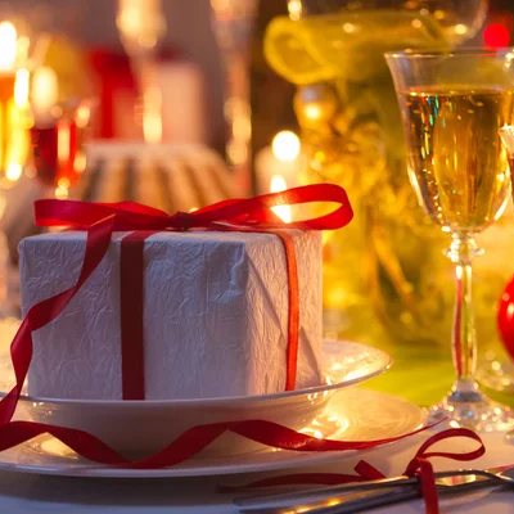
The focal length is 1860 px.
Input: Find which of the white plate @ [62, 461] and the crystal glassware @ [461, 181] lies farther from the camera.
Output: The crystal glassware, by depth.
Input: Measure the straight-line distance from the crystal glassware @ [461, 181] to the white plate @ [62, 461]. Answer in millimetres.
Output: Straight line: 286 mm.
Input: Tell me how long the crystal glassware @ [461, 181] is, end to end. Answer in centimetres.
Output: 21.0 cm or so.
